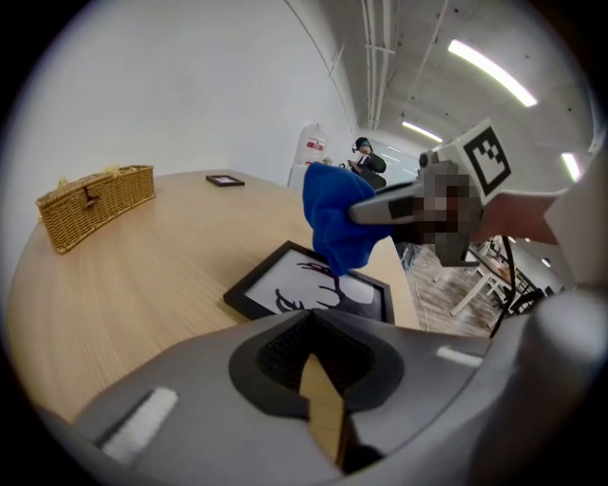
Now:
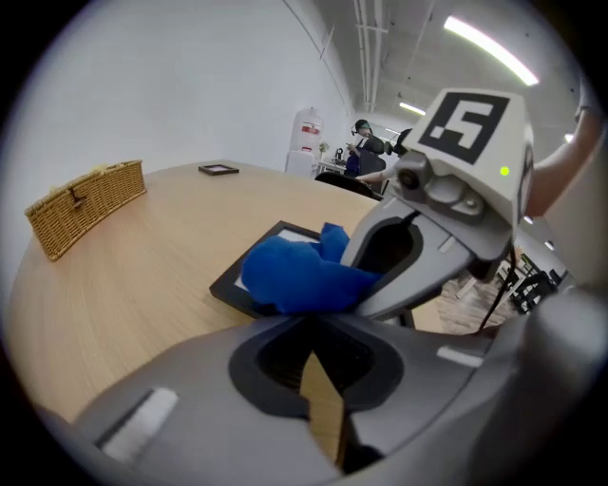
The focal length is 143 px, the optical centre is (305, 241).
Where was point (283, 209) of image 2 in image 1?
[288, 226]
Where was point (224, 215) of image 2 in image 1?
[233, 229]
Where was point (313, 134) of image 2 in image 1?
[318, 150]
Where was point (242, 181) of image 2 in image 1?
[248, 195]
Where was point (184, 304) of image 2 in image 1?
[198, 310]
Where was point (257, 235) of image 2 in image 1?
[264, 251]
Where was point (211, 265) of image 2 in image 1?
[222, 276]
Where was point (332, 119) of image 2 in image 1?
[336, 135]
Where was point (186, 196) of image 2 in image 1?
[195, 205]
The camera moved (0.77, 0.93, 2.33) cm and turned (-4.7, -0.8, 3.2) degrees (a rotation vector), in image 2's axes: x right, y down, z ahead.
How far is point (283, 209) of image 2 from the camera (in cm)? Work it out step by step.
Match in image 1: (288, 226)
Lens distortion: small
Without the rotation = (288, 226) rotated by (4.7, 0.8, -3.2) degrees = (289, 215)
Parallax in x = 289 - 283 = 6 px, too small to triangulate
Depth by eye ≈ 30.5 cm
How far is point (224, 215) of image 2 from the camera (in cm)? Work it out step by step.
Match in image 1: (233, 229)
Lens distortion: too large to triangulate
Depth by eye ≈ 23.8 cm
